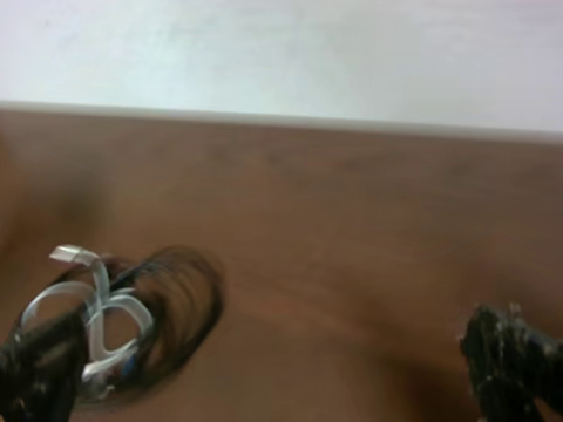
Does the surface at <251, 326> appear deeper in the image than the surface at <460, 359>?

Yes.

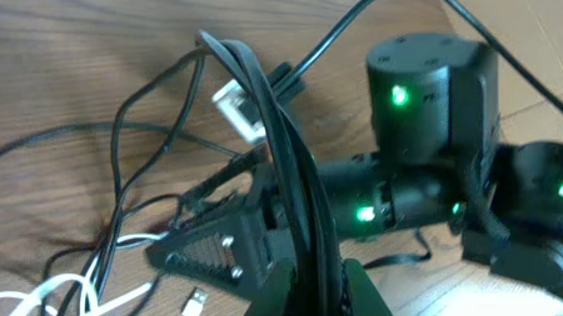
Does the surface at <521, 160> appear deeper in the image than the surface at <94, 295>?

No.

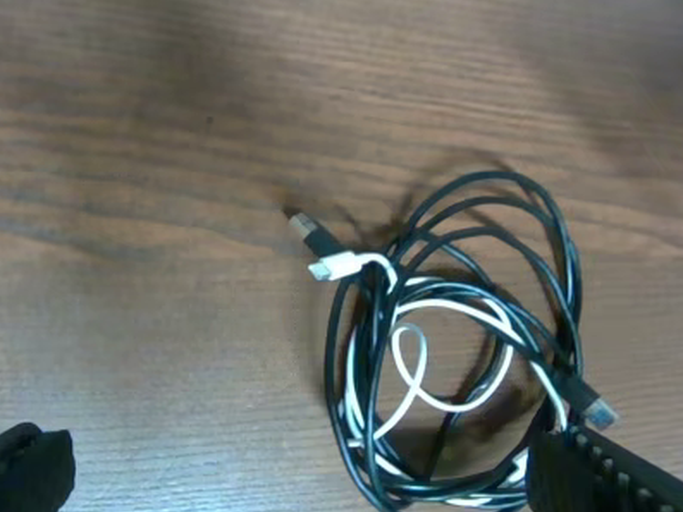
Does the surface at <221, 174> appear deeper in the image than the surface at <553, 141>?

No.

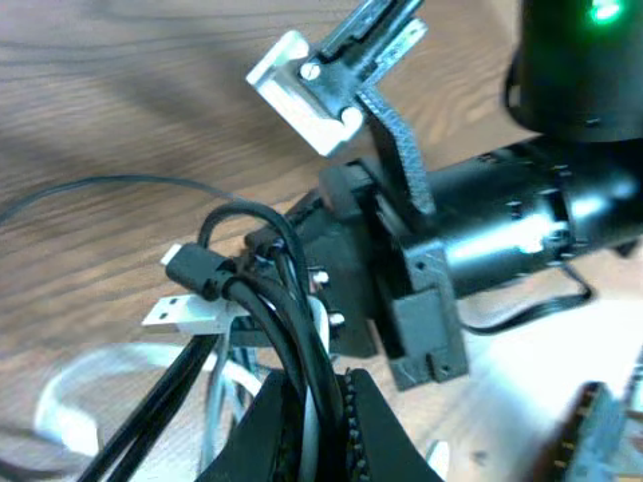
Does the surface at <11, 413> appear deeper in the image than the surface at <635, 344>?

No.

